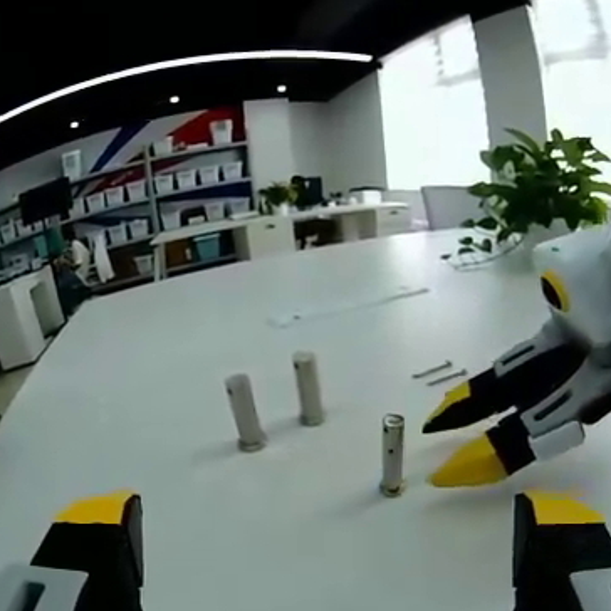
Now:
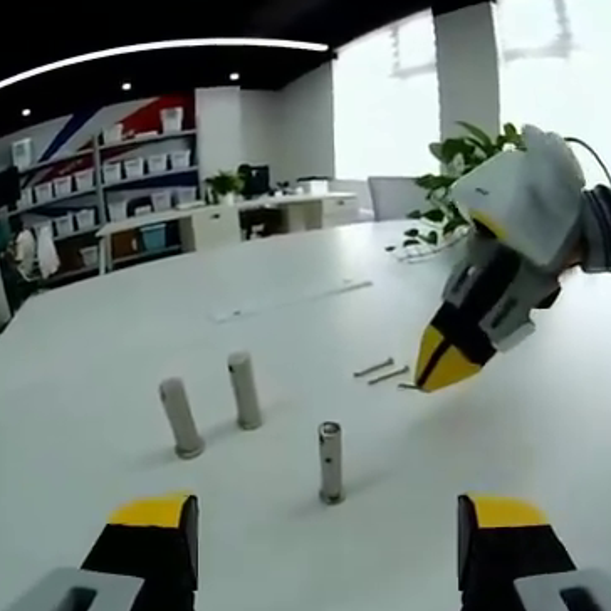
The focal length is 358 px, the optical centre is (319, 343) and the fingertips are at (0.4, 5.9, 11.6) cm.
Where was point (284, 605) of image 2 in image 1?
[339, 593]
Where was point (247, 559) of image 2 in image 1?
[305, 549]
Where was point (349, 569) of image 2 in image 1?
[407, 560]
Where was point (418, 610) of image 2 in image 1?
[473, 603]
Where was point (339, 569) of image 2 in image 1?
[397, 560]
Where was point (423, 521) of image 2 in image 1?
[484, 515]
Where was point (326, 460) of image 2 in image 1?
[388, 451]
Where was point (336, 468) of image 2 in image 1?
[398, 461]
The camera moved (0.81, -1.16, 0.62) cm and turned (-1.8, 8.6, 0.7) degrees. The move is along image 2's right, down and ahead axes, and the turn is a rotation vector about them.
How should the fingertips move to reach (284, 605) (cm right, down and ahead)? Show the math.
Same point in image 1: (339, 593)
Lens distortion: too large to triangulate
Depth by eye ≈ 15.8 cm
Right of the camera ≈ -1.9 cm
Down from the camera ≈ 14.4 cm
From the fingertips = (right, down, depth) − fingertips = (-1.9, 14.4, 15.8) − (0.4, 5.9, 11.6) = (-2.3, 8.5, 4.2) cm
Would closing now pinch that exact spot? no
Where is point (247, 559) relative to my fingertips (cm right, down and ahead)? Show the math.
Same point in image 1: (305, 549)
Lens distortion: too large to triangulate
Depth by eye ≈ 18.6 cm
Right of the camera ≈ -4.4 cm
Down from the camera ≈ 13.2 cm
From the fingertips = (right, down, depth) − fingertips = (-4.4, 13.2, 18.6) − (0.4, 5.9, 11.6) = (-4.8, 7.3, 7.0) cm
Would closing now pinch that exact spot? no
